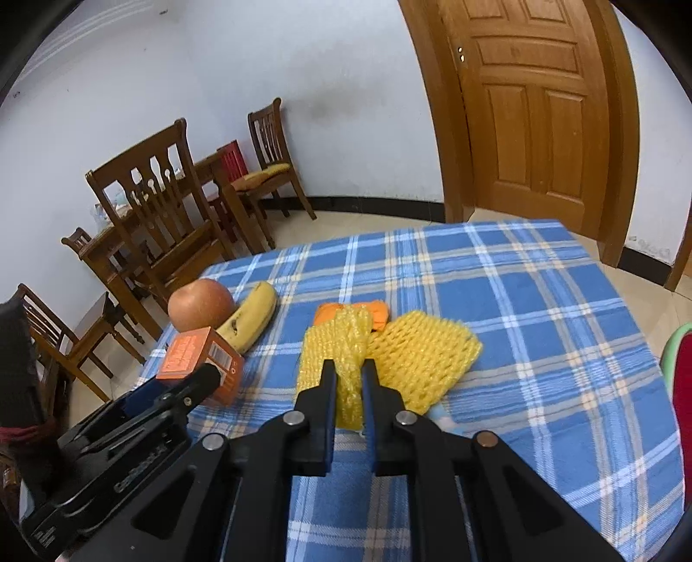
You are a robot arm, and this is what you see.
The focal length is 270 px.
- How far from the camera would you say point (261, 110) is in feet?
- Point (261, 110) has a depth from the camera of 4.6 feet.
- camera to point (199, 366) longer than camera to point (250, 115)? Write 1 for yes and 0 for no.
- 0
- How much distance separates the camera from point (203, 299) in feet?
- The camera is separated from point (203, 299) by 0.8 feet.
